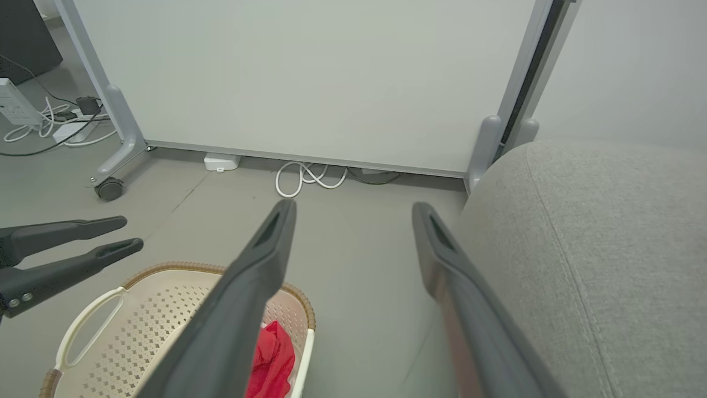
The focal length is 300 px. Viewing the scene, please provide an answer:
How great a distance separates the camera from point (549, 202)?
29.0 centimetres

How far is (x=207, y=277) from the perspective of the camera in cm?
44.3

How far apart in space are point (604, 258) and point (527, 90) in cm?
49.5

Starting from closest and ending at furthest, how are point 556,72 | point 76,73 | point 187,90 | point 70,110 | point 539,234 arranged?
point 539,234 < point 556,72 < point 187,90 < point 70,110 < point 76,73

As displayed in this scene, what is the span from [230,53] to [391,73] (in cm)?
35.6

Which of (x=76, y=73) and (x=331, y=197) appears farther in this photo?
(x=76, y=73)

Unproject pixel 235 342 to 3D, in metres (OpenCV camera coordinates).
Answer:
(-0.026, 0.031, 0.063)

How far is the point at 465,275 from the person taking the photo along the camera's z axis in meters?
0.07

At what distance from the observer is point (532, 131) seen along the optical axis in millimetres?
642

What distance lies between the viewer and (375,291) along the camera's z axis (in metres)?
0.58

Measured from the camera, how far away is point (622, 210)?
255 millimetres

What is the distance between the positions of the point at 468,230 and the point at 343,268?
0.953ft

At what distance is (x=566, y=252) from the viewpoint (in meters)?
0.24

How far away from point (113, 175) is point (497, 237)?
3.194ft

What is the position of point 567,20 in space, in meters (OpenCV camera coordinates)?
(0.383, -0.319, 0.498)

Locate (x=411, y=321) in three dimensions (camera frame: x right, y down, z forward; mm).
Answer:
(107, 225, 541)

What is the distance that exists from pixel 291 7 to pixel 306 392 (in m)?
0.68

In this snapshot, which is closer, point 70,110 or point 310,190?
point 310,190

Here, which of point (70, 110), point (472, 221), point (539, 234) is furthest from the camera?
point (70, 110)

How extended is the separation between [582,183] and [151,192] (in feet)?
3.04

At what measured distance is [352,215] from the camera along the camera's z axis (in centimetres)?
73.8

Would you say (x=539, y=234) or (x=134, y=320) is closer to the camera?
(x=539, y=234)

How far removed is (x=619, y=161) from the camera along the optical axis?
31.4cm
